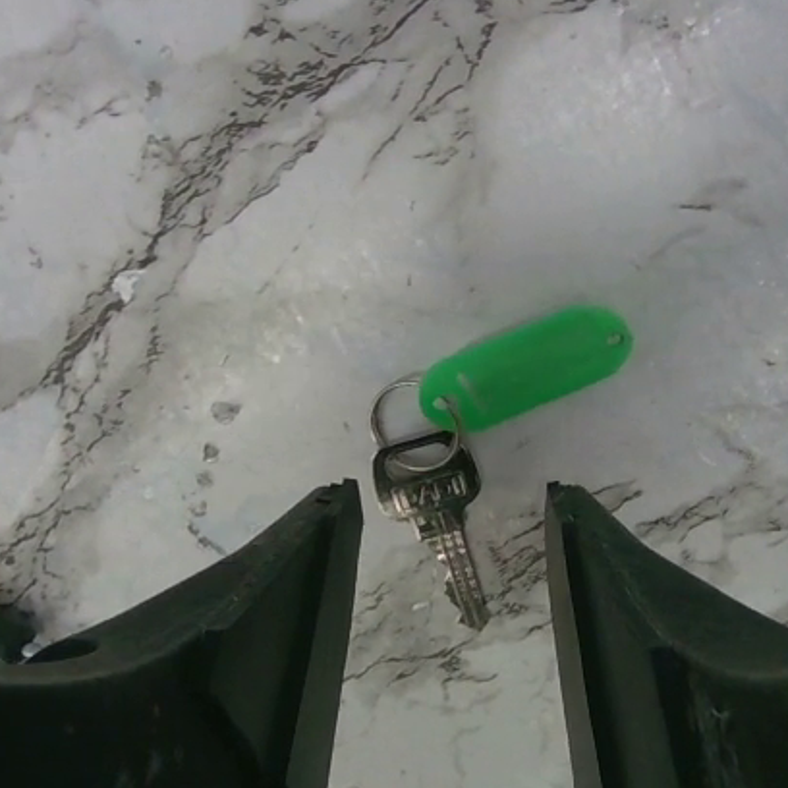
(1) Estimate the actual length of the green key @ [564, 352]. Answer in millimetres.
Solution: 49
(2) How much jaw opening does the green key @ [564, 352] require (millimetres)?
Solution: 18
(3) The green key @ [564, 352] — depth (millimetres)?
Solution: 162
